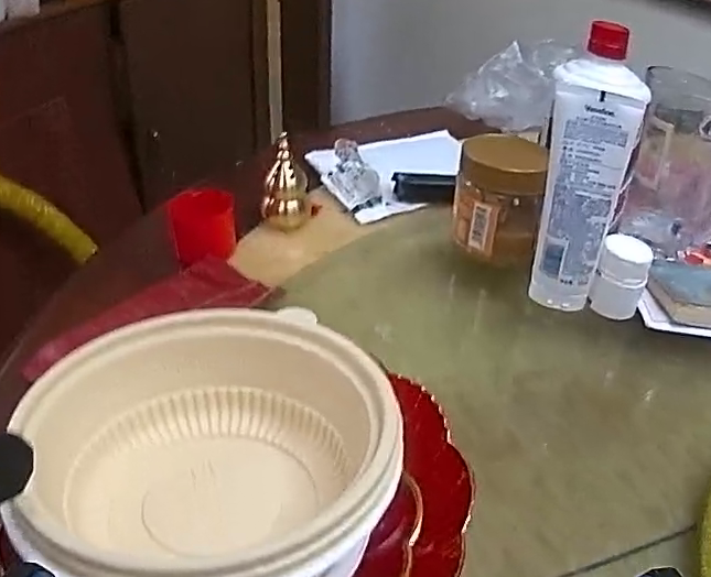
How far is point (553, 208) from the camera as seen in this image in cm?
43.7

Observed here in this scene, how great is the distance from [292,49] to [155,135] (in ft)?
1.857

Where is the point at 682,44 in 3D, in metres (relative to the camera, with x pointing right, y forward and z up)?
(0.776, 1.432, 0.611)

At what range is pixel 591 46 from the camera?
464 mm

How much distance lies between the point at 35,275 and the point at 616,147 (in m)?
1.046

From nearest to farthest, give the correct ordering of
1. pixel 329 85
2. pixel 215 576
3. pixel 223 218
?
pixel 215 576 → pixel 223 218 → pixel 329 85

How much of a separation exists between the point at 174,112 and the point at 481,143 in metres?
1.093

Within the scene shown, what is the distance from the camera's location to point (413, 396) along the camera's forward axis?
0.324 meters

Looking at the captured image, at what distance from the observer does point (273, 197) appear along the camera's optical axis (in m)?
0.590

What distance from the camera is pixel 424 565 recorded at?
0.843 ft

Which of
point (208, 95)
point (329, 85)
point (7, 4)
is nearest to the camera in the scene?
point (7, 4)

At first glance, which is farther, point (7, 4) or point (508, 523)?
point (7, 4)

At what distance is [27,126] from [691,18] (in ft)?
4.728

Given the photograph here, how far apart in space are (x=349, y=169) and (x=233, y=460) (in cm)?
41.2

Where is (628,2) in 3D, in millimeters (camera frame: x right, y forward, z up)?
(656, 1465, 716)

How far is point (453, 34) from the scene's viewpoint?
1781mm

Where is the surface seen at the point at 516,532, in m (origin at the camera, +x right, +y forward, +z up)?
(0.089, 0.348, -0.131)

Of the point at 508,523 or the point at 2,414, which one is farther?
the point at 2,414

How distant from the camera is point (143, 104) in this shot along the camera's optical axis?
4.408 feet

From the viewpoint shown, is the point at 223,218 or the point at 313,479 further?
the point at 223,218

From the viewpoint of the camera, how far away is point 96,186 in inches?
49.68

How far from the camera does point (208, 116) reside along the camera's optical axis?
153.3 cm

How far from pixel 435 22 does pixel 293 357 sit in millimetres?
1707
